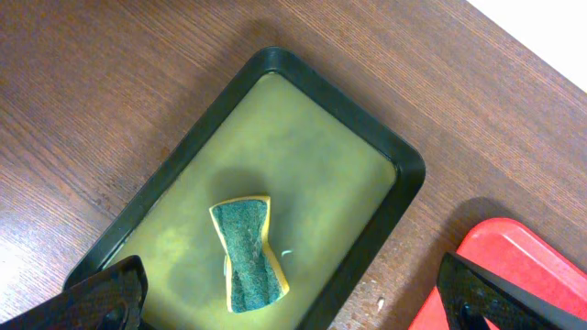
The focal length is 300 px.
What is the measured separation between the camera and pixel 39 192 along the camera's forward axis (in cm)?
26.1

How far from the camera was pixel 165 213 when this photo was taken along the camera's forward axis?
0.270m

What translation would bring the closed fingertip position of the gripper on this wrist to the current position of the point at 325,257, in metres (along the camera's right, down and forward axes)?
(0.030, 0.054, 0.192)

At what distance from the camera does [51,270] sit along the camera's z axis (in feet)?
0.837

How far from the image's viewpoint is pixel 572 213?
33.6cm

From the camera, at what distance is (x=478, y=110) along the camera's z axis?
33.5 centimetres

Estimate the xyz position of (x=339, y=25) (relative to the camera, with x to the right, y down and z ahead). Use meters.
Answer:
(0.049, -0.154, 0.324)

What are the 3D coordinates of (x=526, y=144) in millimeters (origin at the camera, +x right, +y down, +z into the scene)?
(266, -25, 338)

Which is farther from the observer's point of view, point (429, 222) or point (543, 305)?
point (429, 222)

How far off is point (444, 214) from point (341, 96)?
16.7 centimetres

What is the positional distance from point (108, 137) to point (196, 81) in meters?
0.098

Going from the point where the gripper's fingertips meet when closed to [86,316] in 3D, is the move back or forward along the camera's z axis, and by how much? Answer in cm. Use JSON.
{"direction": "back", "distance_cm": 2.6}

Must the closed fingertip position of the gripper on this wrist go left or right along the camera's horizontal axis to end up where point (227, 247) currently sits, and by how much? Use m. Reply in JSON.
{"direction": "left", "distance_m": 0.056}

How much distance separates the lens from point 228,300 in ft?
0.812

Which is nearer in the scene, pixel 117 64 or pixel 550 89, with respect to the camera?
pixel 117 64

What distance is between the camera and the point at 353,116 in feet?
0.946

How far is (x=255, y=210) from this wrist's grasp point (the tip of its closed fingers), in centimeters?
16.4

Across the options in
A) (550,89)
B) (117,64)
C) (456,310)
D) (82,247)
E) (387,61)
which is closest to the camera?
(456,310)

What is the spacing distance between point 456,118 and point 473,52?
3.37 inches

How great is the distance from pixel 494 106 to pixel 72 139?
440mm

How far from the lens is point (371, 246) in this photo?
0.268 metres

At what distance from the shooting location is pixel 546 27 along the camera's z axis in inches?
12.75

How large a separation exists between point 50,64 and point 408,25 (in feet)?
1.211

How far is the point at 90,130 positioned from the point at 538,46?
1.618 feet

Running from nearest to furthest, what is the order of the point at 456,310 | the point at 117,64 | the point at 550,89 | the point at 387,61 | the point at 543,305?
the point at 543,305, the point at 456,310, the point at 117,64, the point at 387,61, the point at 550,89

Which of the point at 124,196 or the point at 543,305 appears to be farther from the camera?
the point at 124,196

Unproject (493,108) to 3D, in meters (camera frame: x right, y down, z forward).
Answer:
(0.228, -0.066, 0.338)
